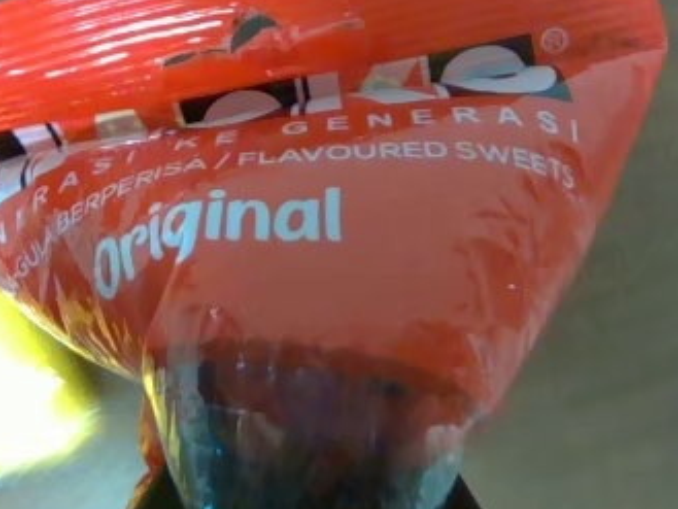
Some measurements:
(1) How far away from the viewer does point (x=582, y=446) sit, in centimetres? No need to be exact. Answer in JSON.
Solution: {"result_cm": 17}
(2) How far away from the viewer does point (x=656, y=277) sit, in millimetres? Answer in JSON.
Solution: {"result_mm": 175}
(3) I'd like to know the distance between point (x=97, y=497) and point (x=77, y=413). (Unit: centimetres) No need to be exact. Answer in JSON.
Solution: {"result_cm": 3}
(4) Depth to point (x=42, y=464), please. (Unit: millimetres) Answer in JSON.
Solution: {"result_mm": 161}
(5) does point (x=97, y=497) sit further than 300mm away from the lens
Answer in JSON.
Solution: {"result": false}
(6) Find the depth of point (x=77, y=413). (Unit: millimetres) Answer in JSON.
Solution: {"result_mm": 147}
